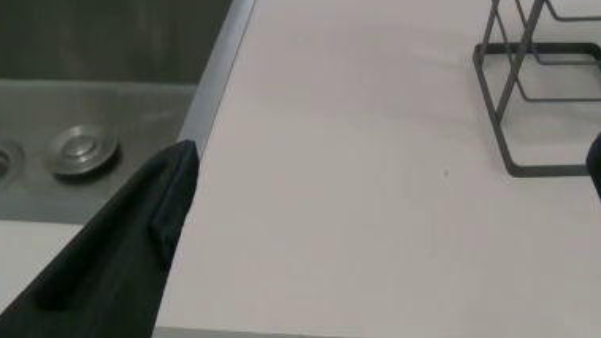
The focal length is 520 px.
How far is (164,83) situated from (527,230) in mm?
515

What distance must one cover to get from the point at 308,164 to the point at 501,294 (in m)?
0.152

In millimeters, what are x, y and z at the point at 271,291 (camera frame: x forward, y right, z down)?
(290, -16, 69)

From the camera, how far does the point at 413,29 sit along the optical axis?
458mm

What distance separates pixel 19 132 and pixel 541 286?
0.615m

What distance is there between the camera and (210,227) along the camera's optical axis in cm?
32.5

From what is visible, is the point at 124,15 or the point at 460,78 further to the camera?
the point at 124,15

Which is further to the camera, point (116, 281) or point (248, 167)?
point (248, 167)

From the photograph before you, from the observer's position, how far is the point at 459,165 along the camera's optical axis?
1.120 feet

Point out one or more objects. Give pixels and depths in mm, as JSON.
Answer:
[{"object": "sink", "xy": [29, 69], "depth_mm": 707}]

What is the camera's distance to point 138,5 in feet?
2.070

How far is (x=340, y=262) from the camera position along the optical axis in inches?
11.74

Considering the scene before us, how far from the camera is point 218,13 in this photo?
2.000ft

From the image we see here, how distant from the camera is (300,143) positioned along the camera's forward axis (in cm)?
36.9

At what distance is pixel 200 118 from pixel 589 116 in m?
0.286

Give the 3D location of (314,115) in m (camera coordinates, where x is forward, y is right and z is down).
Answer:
(0.389, 0.010, -0.040)

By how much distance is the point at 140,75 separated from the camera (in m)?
0.685

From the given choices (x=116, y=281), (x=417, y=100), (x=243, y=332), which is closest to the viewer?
(x=116, y=281)
